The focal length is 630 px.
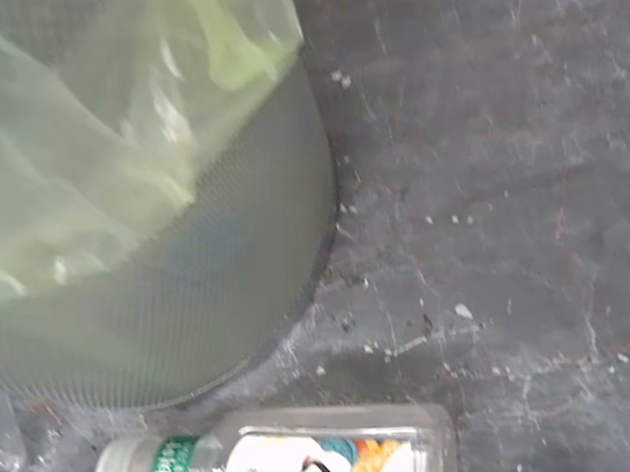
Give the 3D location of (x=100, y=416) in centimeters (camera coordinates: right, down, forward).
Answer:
(-11.9, 9.6, 34.5)

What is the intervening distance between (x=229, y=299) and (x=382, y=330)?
88 mm

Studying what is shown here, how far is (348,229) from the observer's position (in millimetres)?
343

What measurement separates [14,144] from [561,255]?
0.255 metres

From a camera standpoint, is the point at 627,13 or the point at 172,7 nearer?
the point at 172,7

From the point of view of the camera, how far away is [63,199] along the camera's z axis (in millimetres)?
139

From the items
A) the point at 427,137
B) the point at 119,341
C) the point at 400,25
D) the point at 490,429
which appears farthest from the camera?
the point at 400,25

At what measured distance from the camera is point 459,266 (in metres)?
0.318

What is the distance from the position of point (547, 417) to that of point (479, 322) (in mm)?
53

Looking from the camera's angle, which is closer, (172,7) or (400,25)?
(172,7)

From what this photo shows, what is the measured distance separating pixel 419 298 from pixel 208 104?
18.1 centimetres

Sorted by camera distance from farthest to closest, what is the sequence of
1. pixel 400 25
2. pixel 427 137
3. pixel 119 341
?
1. pixel 400 25
2. pixel 427 137
3. pixel 119 341

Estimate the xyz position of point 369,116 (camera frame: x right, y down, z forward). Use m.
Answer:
(0.031, -0.061, 0.364)

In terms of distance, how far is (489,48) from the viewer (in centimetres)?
35.8

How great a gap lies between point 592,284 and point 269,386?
168mm

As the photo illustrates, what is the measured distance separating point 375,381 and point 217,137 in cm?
17.6

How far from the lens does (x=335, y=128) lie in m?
0.368

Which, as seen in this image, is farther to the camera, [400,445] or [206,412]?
[206,412]

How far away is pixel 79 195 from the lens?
143mm

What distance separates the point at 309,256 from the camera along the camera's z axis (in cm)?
31.7

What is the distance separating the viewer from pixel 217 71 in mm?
169

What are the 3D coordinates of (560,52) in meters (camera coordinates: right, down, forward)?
(0.132, -0.090, 0.345)

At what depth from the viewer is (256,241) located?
0.266 meters
